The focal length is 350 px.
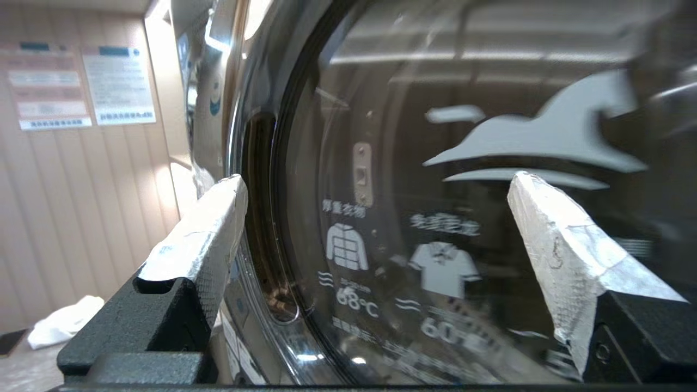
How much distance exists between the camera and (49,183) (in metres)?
1.339

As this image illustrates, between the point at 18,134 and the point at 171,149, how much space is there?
0.497 meters

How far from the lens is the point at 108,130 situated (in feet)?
4.664

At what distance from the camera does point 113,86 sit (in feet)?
4.616

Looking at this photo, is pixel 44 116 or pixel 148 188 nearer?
pixel 44 116

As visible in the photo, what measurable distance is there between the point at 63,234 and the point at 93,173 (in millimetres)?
262

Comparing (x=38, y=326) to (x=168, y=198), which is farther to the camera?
(x=168, y=198)

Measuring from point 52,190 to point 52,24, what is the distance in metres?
0.603

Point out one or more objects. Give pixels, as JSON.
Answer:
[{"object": "door glass", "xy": [414, 255]}]

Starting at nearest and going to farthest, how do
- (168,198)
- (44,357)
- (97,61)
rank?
1. (44,357)
2. (97,61)
3. (168,198)

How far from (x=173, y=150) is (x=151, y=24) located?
515 millimetres

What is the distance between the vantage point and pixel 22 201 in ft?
4.259

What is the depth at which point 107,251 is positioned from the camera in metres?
1.489

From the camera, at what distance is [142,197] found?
5.043 feet

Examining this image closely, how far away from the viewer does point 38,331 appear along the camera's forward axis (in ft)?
4.048

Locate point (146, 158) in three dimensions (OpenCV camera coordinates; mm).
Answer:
(-867, -159, 1519)

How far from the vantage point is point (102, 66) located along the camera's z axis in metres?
1.379

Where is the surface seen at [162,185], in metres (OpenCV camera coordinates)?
(-0.827, -0.047, 1.578)
